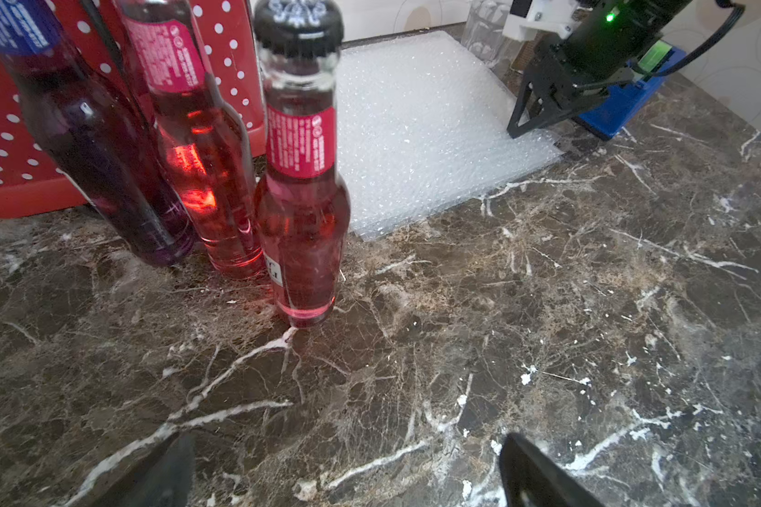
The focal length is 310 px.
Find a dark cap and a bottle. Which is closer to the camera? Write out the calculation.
Dark cap: pixel (300, 27), depth ≈ 8.8 cm
Bottle: pixel (86, 127), depth ≈ 16.9 cm
Depths: 8.8 < 16.9
Answer: dark cap
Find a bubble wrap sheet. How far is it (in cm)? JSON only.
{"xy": [428, 149], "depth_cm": 37.8}
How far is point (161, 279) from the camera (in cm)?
27.5
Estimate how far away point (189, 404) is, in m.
0.234
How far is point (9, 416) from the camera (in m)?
0.220
